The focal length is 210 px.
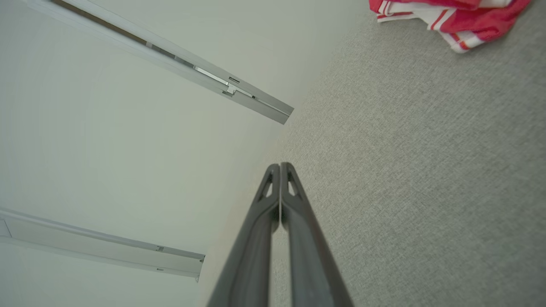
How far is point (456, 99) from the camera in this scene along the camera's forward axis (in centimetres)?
15.1

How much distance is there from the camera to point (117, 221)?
1.023m

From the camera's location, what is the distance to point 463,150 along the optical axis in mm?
136

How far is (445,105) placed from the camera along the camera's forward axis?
0.514ft

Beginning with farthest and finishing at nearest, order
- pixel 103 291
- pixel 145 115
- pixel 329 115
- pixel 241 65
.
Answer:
pixel 103 291
pixel 145 115
pixel 241 65
pixel 329 115

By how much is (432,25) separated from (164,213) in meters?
1.156

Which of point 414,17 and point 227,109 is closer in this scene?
point 414,17

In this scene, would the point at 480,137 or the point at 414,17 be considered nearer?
the point at 480,137

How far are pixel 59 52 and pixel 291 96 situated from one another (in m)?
0.721

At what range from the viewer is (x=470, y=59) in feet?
0.495

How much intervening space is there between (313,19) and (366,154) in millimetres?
562

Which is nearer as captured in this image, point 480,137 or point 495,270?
point 495,270

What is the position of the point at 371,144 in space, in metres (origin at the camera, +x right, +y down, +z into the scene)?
(0.097, -0.007, 0.204)

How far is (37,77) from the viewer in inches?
24.47

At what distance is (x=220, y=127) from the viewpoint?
2.574 feet

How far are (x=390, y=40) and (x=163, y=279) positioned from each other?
4.579 feet

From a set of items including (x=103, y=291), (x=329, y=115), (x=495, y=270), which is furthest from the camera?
(x=103, y=291)

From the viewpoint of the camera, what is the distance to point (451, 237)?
0.417 feet

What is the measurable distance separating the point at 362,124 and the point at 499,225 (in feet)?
0.452

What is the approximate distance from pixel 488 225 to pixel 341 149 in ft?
0.458

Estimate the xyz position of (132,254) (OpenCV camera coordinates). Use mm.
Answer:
(-769, 567, 1138)

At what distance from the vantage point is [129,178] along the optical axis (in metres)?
0.887

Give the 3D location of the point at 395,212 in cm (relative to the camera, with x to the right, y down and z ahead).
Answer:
(9.6, 4.7, 16.1)
